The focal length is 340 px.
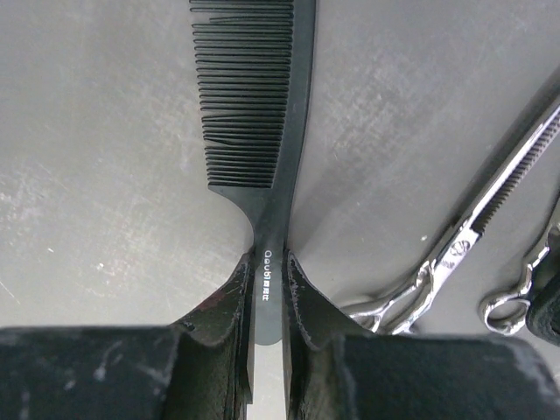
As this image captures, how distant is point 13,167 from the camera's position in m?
0.127

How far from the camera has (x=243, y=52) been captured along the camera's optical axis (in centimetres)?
10.6

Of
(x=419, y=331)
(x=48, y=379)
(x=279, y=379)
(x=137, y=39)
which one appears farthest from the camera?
(x=279, y=379)

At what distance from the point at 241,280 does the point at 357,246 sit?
0.199 ft

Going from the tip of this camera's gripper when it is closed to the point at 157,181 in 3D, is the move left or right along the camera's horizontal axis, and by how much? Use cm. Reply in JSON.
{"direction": "left", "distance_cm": 4.3}

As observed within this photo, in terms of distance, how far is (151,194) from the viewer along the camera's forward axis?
13.3cm

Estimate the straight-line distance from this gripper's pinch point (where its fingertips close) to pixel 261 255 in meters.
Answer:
0.005

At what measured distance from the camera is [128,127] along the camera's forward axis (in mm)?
119

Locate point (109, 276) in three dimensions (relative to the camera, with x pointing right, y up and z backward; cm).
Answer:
(-7.8, -3.0, -15.7)

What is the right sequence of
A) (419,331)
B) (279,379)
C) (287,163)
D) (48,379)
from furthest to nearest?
(279,379)
(419,331)
(287,163)
(48,379)

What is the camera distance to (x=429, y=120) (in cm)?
11.8

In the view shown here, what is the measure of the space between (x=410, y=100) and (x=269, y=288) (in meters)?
0.098

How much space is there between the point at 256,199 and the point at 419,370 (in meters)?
0.107

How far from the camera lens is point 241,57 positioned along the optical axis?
10.7cm

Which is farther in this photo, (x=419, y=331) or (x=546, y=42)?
(x=419, y=331)

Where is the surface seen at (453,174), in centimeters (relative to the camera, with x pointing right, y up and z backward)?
(6.6, 1.5, -12.9)

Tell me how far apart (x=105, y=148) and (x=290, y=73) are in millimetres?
71

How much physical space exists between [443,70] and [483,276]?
99 mm

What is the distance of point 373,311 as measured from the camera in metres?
0.160

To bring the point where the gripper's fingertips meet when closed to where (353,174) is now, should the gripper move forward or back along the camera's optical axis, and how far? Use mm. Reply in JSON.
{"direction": "back", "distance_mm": 19}

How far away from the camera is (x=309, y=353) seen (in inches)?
2.01

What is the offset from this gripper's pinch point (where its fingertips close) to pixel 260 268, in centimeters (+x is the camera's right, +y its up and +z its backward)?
(-0.5, -0.4, -0.4)

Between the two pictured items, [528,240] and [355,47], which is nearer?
[355,47]

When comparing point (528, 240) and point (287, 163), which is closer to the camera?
point (287, 163)

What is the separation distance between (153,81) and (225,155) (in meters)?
0.033

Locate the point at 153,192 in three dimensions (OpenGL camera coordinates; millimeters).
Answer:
(-49, 8, -133)

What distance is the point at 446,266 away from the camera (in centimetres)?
14.6
